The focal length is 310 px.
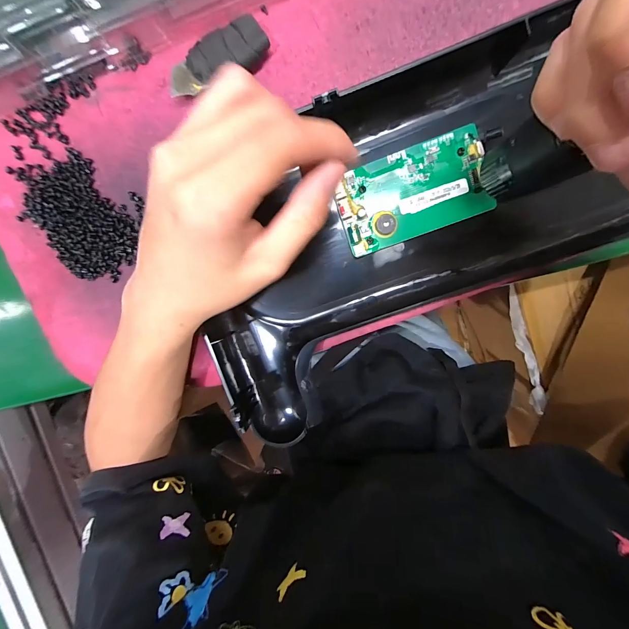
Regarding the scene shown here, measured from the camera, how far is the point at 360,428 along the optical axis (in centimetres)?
37.0

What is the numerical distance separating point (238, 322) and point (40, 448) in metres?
0.319

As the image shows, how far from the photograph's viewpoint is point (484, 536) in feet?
0.777

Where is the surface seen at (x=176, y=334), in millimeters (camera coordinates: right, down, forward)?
(-75, 11, 171)

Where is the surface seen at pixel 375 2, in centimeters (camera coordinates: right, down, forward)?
(4.2, -21.4, 21.7)

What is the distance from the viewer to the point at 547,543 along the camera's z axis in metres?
0.220

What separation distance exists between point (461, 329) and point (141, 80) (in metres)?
0.761

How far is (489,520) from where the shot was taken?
9.68 inches

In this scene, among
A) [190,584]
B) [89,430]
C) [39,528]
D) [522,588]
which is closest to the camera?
[522,588]

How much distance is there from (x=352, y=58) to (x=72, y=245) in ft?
0.813

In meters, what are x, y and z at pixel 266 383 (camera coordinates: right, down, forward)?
(-0.038, 0.055, 0.248)

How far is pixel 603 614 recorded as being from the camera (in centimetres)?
18.0

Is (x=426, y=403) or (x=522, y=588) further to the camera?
(x=426, y=403)

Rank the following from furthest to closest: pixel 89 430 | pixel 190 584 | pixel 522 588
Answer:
pixel 89 430
pixel 190 584
pixel 522 588

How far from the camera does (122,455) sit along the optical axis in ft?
0.856

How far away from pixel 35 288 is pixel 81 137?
12.4cm

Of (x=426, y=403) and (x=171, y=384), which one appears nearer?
(x=171, y=384)

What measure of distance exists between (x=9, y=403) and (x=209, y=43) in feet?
1.157

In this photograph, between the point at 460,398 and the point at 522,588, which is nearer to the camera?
the point at 522,588

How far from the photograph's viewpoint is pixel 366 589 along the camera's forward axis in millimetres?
223

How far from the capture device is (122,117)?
235mm

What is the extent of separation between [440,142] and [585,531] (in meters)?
0.288

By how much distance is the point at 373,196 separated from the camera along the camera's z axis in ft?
0.750
